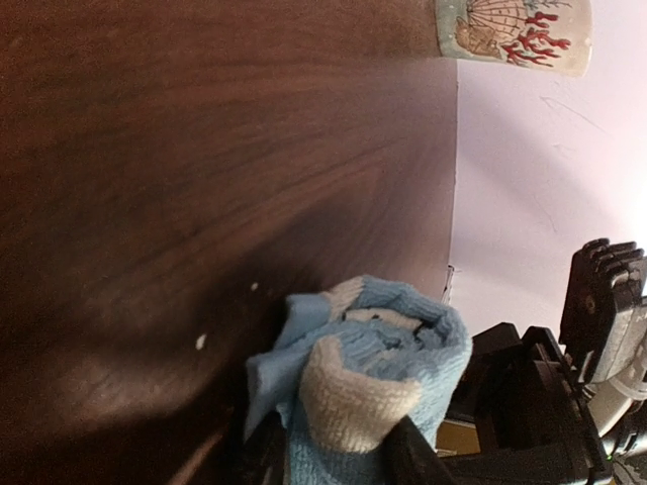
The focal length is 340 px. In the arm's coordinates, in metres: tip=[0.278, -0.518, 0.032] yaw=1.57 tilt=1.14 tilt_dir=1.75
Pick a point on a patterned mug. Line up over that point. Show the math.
Patterned mug: pixel (540, 34)
Going straight down, the gripper lands at: (271, 405)
Gap right in the image ≈ 0.224 m
Gap up in the image ≈ 0.195 m
Image right, in the arm's axes = (cos(yaw), sin(yaw)) = (cos(1.57), sin(1.57)) = (0.001, 1.000)
Image up, in the arm's axes = (-sin(yaw), cos(yaw)) = (-1.000, 0.001)
Move = gap right × image right + gap up × image up = 0.224 × (0.001, 1.000) + 0.195 × (-1.000, 0.001) = (-0.195, 0.224) m
Target = tip + move = (0.278, -0.518) + (-0.195, 0.224) = (0.083, -0.294) m
Distance to move = √((-0.195)² + 0.224²) = 0.297 m
Lined up before moving (within 0.02 m)? 0.297 ≥ 0.02, so no
